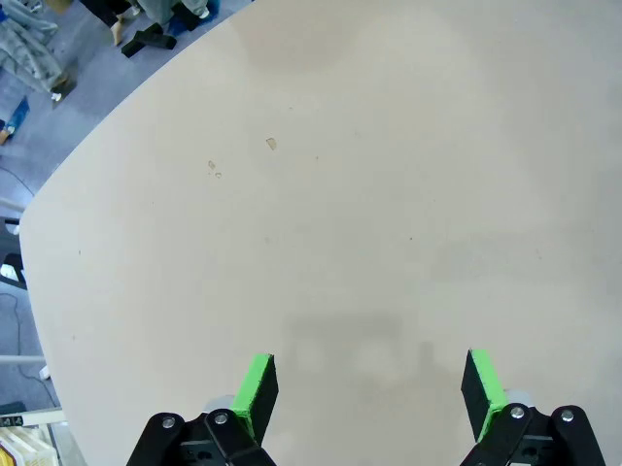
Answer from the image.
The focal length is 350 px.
### Judging by depth only, is the spot at x=70, y=245 nearer to the viewer than the spot at x=65, y=426?
Options: Yes | No
Yes

### Judging by depth only, is the spot at x=576, y=345 nearer to the viewer than the spot at x=270, y=153?
Options: No | Yes
Yes

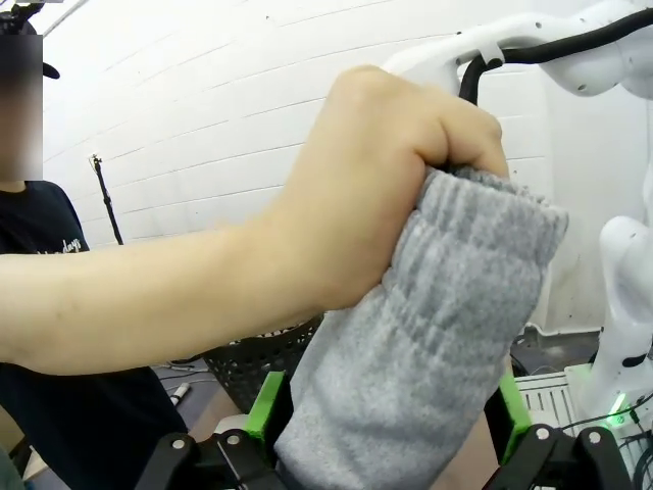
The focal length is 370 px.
### Judging by depth only, is the spot at x=118, y=213 nearer to the viewer than the spot at x=174, y=290?
Options: No | Yes
No

### Judging by depth only, is the spot at x=510, y=139 nearer to the viewer than the spot at x=192, y=372?
Options: No | Yes
Yes

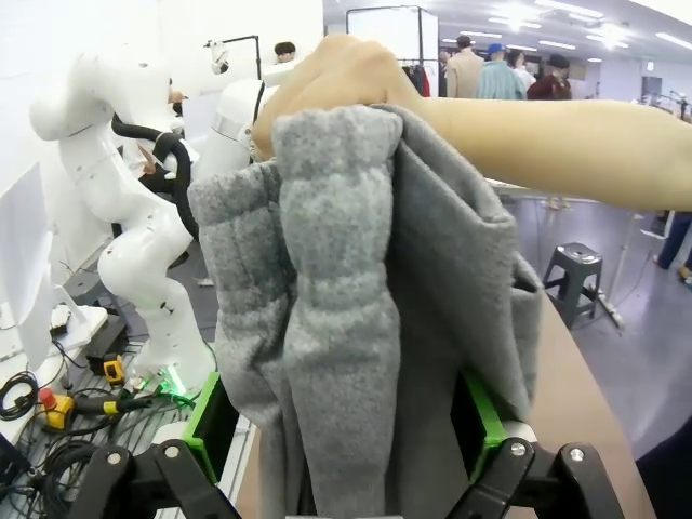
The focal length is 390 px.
### Judging by depth only, is the spot at x=376, y=465 nearer to the viewer than the spot at x=579, y=309?
Options: No | Yes
Yes

### Judging by depth only, is the spot at x=579, y=56 nearer to the viewer than the spot at x=572, y=227?
Options: Yes | No
No

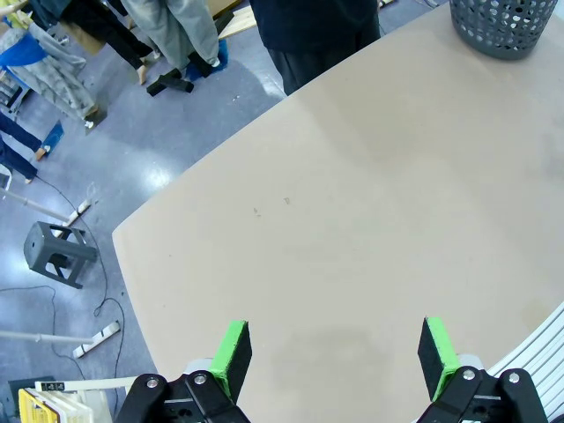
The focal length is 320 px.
### Judging by depth only, is the spot at x=79, y=285 nearer to the viewer than the spot at x=480, y=336?
Options: No | Yes
No

### Judging by depth only, is the spot at x=488, y=137 nearer to the viewer than the spot at x=92, y=113?
Options: Yes | No
Yes

